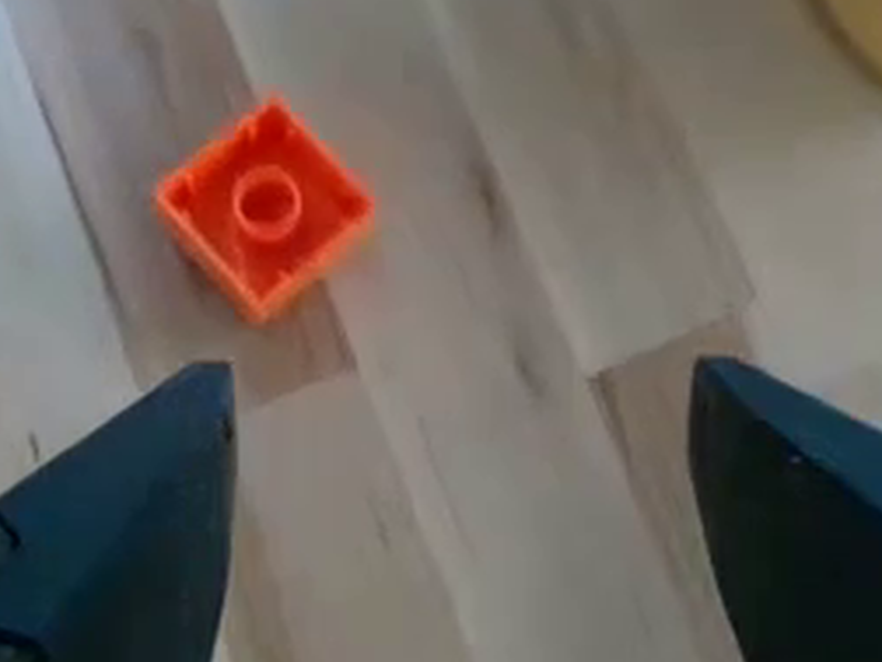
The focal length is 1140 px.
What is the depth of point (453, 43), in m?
0.261
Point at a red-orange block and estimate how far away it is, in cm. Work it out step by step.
Position in the image: (264, 208)
Opposite edges: (207, 145), (325, 275)
Apparent span = √((325 − 207)² + (275 − 145)²) = 176 px
Actual span ≈ 3.4 cm
Depth = focal length × actual span ÷ apparent span = 1140 × 3.4 ÷ 176 = 22.0 cm
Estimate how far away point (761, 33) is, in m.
0.271
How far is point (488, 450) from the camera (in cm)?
23.6
